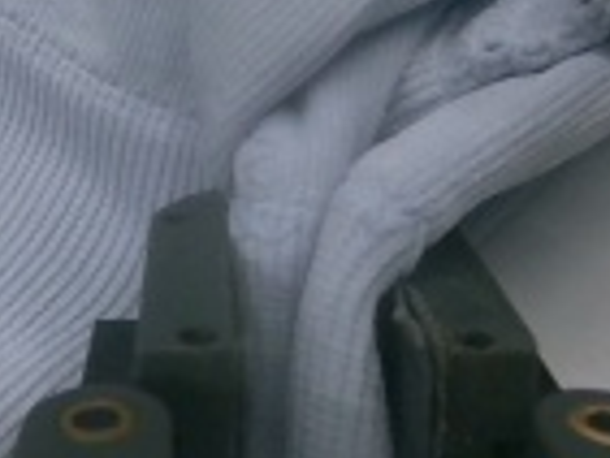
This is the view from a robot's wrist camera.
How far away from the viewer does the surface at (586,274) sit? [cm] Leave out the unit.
11.8
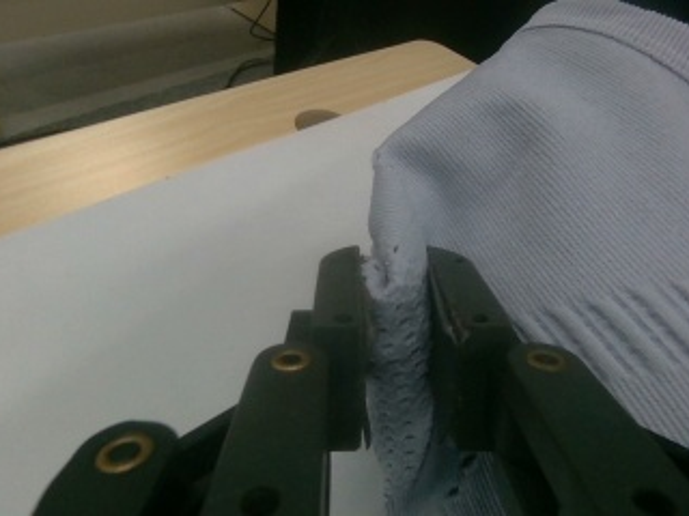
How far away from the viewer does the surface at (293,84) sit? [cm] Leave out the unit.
41.8
